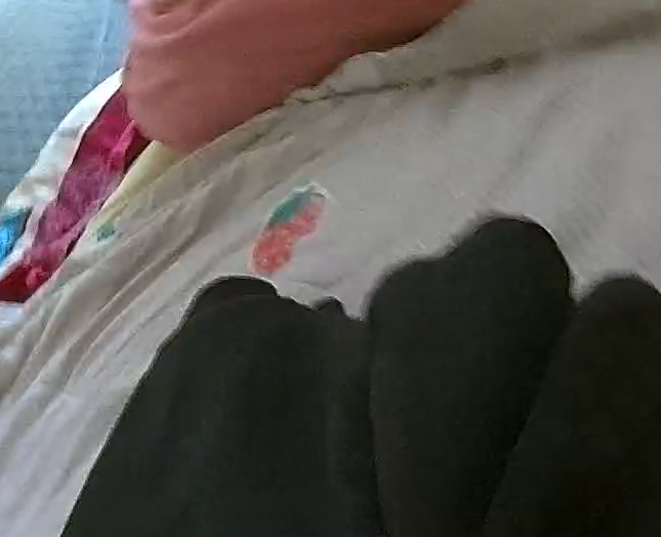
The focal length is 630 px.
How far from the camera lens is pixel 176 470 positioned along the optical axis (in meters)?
0.169

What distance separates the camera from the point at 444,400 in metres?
0.112

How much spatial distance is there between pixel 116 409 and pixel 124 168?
2.077 ft

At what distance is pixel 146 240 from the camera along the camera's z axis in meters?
0.503

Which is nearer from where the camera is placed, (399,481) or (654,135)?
(399,481)

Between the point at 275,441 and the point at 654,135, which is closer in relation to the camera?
the point at 275,441

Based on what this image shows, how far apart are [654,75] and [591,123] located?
41 millimetres

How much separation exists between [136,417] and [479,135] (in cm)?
20.9

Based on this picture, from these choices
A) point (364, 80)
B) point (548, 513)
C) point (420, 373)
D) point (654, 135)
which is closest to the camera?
point (548, 513)

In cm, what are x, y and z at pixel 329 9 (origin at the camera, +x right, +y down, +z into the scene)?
(-0.7, -18.0, 41.1)

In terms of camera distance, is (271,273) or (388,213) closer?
(388,213)

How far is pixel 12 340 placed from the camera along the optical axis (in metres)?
0.601

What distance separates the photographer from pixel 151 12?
1.838ft

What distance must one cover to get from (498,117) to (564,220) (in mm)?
103

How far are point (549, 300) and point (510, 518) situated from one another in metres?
0.048

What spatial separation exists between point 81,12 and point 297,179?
1.523 meters

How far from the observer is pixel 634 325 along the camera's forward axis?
0.389ft

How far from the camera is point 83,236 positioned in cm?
84.0

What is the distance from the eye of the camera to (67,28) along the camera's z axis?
1.542m

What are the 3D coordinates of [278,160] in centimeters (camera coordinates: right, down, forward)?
(-3.9, -7.9, 45.5)

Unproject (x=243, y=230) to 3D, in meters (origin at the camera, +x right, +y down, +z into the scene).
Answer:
(-0.060, -0.028, 0.433)

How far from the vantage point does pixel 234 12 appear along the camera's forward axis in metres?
0.450

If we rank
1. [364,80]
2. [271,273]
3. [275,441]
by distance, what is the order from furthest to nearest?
1. [364,80]
2. [271,273]
3. [275,441]
